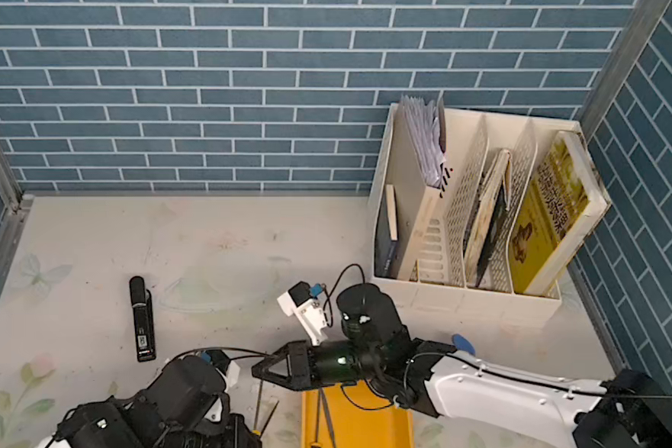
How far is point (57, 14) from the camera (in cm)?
95.1
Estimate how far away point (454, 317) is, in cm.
102.0
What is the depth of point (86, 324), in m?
1.027
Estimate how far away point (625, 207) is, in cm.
101.7
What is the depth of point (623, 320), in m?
1.036
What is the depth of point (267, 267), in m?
1.116
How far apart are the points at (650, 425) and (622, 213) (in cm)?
65.8
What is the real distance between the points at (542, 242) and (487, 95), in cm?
30.6
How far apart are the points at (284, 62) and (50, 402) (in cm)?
71.7
